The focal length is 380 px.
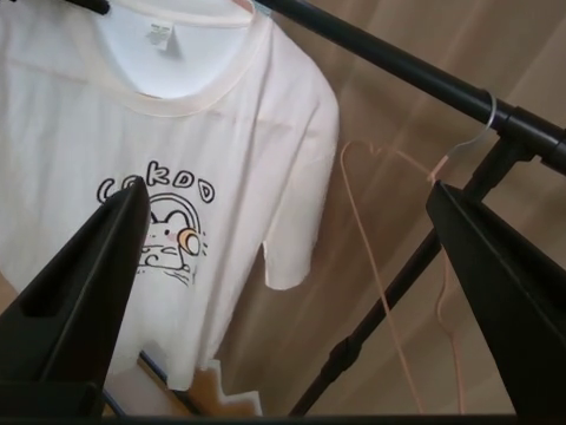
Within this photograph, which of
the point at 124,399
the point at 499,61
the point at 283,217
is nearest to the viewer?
the point at 499,61

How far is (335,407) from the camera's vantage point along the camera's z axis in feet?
3.502

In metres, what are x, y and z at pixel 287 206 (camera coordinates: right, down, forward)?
(0.006, -0.011, 0.636)

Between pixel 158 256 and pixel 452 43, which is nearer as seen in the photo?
pixel 452 43

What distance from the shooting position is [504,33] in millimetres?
479

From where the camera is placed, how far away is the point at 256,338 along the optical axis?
1.037m

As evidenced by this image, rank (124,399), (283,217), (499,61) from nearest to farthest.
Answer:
1. (499,61)
2. (283,217)
3. (124,399)

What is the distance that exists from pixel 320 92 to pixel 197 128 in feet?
0.599

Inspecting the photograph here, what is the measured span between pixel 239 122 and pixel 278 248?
24.4 centimetres

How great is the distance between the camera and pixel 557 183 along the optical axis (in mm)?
496

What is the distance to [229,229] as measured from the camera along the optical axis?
0.655m

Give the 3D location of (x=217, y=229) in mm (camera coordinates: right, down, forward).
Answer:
(-114, 29, 657)

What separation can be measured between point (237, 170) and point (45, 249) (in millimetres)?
360

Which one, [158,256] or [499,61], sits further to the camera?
[158,256]

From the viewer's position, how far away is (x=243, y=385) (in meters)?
1.227

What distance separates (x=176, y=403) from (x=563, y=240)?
1127mm

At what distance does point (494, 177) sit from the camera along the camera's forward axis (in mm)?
356

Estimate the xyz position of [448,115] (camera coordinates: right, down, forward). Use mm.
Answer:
(231, -136, 546)

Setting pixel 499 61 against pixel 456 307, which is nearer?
pixel 499 61

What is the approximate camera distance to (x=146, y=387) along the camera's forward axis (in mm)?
1190

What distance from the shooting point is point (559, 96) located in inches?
18.35

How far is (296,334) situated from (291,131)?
619mm

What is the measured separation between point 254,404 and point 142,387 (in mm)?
369
